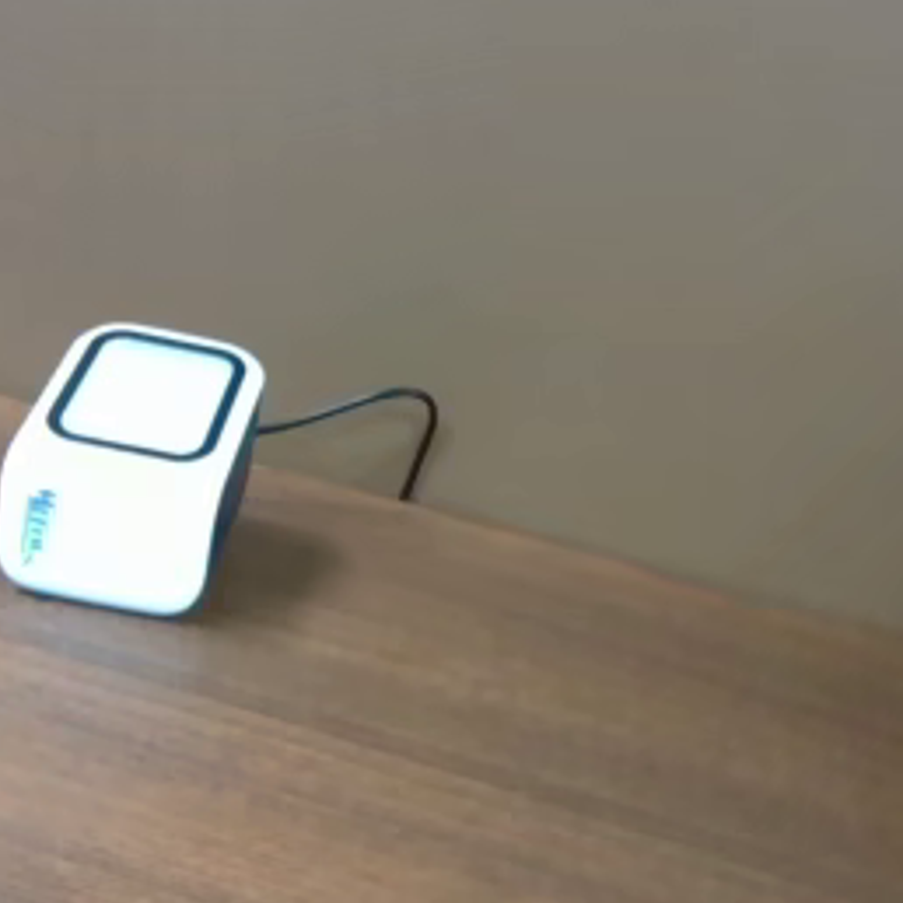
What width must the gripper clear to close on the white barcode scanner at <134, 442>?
The white barcode scanner at <134, 442>: about 0.093 m.
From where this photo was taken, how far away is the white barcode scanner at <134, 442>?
0.472 m.
